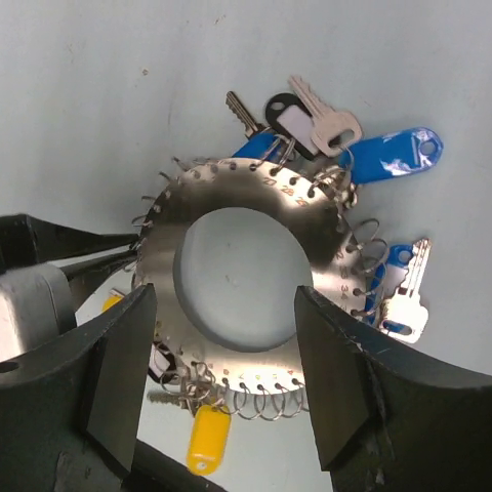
### If the arm picks up objects in order from the right of the image to the left, which does it grab first, the yellow tag at (210, 427) or the blue-tagged key at (404, 153)?
the blue-tagged key

### Suppose the blue-tagged key at (404, 153) is rotated so it points at the yellow tag at (210, 427). Does it then point right or left in the camera's view?
left

